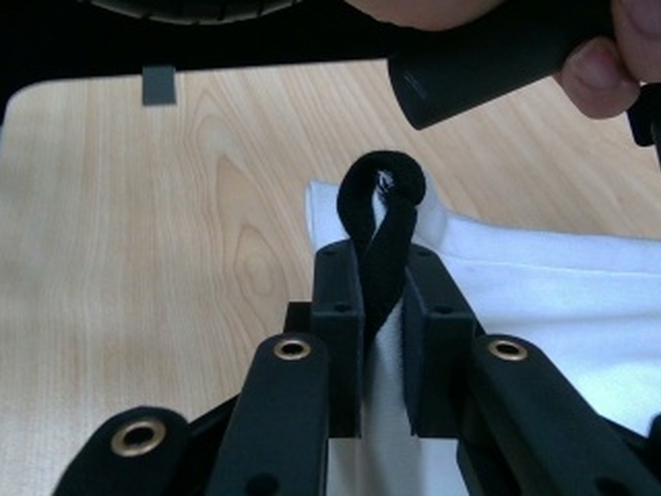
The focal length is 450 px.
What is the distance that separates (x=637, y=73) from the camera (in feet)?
0.36

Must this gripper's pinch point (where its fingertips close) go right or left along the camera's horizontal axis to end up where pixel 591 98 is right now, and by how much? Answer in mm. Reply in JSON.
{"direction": "right", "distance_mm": 57}

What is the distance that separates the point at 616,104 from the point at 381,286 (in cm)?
7.9

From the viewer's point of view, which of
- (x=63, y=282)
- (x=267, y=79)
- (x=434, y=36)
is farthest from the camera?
(x=267, y=79)

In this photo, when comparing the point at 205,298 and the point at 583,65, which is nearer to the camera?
the point at 583,65

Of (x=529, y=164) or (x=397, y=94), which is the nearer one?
(x=397, y=94)

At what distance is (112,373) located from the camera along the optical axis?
17.6 cm

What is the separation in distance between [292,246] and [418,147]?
11.9 centimetres

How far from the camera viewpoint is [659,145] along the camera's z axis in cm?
11.2

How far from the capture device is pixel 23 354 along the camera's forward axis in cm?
17.7

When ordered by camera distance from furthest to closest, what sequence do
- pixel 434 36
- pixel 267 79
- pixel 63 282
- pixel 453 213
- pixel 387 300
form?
pixel 267 79 > pixel 453 213 > pixel 63 282 > pixel 434 36 > pixel 387 300

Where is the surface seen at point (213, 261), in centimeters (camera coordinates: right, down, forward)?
(-5.6, 0.7, 21.6)

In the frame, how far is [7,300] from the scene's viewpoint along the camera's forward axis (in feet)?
0.63

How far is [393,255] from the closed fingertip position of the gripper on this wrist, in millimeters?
11

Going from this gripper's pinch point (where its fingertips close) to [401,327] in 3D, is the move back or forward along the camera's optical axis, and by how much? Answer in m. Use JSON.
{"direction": "back", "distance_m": 0.020}

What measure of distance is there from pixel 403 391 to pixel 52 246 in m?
0.19

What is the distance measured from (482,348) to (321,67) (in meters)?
0.31

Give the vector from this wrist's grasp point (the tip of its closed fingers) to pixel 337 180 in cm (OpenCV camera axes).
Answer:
(-0.4, -4.6, 15.0)

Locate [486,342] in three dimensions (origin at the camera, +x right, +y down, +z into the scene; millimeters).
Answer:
(26, 16, 74)

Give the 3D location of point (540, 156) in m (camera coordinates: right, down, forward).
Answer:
(0.141, -0.062, 0.300)

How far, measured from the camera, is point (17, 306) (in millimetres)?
190

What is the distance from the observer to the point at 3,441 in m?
0.16

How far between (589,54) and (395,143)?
185 mm

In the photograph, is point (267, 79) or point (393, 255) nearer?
point (393, 255)

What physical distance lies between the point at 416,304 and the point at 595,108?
0.08m

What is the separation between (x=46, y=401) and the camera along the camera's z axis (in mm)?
166

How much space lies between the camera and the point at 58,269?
0.669ft
